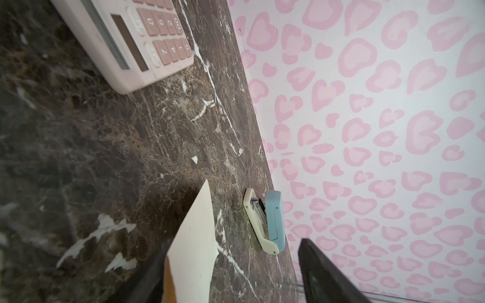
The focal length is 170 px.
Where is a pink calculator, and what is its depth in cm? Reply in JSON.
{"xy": [130, 35], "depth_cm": 11.8}
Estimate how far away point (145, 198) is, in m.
0.140
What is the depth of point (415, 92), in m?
0.371
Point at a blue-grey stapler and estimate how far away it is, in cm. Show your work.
Position in the image: (265, 212)
Edges: (250, 222), (283, 218)
Size in pixels = sqrt((283 - 250)^2 + (222 - 218)^2) = 33 px
Physical size: about 6.3 cm
Depth = focal length * physical size / size in pixels = 170 * 6.3 / 33 = 32.5 cm
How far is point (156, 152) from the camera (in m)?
0.155
